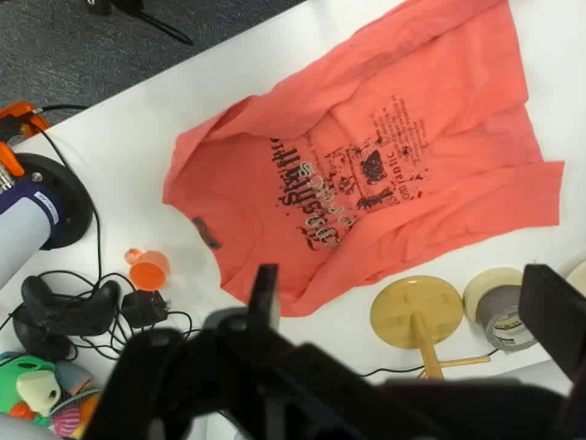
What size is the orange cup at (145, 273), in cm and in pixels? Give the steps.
True span ≈ 6.4 cm
Opposite edges: (144, 290), (148, 251)
Span in pixels = √((148 − 144)² + (290 − 251)²) = 39 px
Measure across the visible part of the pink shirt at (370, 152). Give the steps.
True span ≈ 51.8 cm
Opposite edges: (190, 218), (526, 96)
Span in pixels = √((526 − 190)² + (218 − 96)²) = 357 px
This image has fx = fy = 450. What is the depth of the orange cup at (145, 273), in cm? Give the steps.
Distance = focal length × true span / span in pixels = 450 × 6.4 / 39 = 73.8 cm
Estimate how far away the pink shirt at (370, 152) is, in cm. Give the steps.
Distance = focal length × true span / span in pixels = 450 × 51.8 / 357 = 65.3 cm
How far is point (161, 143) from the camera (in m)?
0.65
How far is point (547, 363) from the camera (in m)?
0.90
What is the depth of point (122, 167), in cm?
66.8
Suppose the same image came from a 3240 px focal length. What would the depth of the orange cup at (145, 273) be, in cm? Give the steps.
Distance = focal length × true span / span in pixels = 3240 × 6.4 / 39 = 531.7 cm
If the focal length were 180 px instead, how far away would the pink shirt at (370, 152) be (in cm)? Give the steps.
Distance = focal length × true span / span in pixels = 180 × 51.8 / 357 = 26.1 cm
